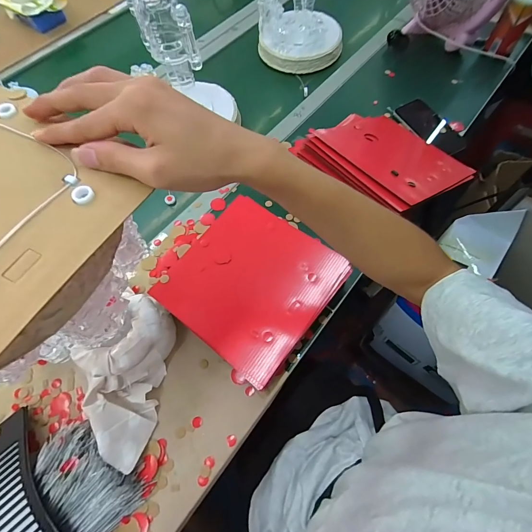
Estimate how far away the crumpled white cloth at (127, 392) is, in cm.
43.2
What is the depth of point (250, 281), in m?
0.460
